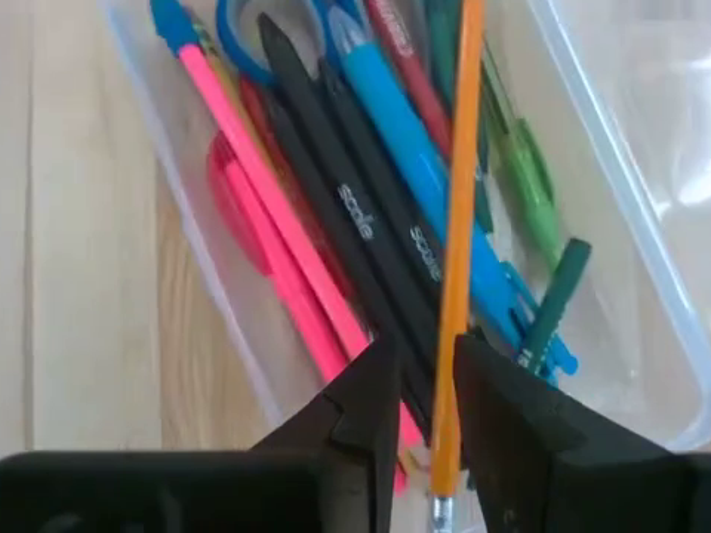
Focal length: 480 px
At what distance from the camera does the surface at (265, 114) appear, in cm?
approx. 16.1 cm
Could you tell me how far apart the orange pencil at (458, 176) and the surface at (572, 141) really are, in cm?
approx. 6.6 cm
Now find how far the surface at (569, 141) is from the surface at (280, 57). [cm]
approx. 10.9 cm
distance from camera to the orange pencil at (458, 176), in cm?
approx. 14.3 cm
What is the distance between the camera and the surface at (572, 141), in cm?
approx. 17.8 cm
